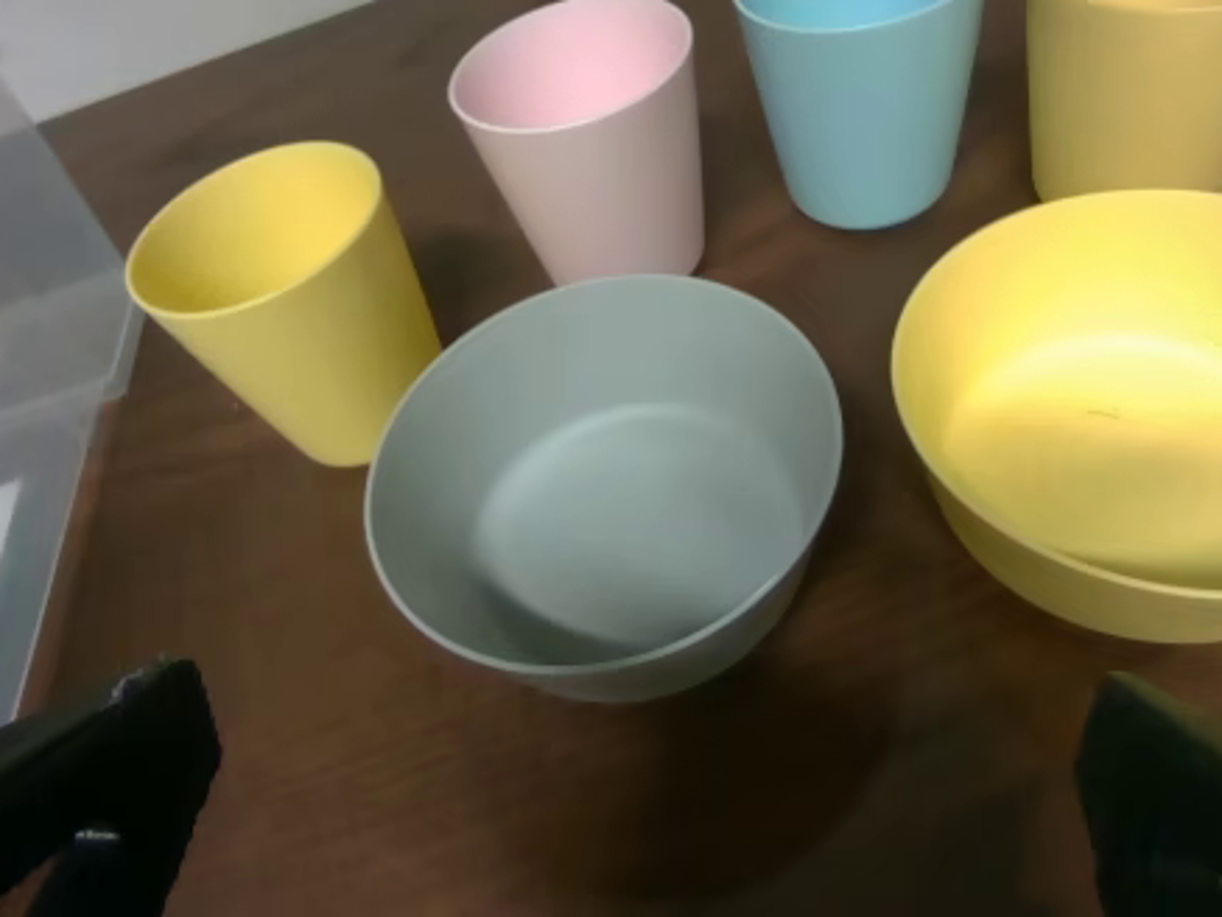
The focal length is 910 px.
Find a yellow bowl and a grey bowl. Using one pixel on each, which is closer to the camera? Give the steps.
Yellow bowl: pixel (1203, 395), depth ≈ 24.3 cm
Grey bowl: pixel (605, 468), depth ≈ 27.5 cm
Comparison: 24.3 < 27.5
Closer to the camera: yellow bowl
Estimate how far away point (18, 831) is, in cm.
6.7
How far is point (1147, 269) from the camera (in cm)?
24.3
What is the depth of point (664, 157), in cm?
27.2
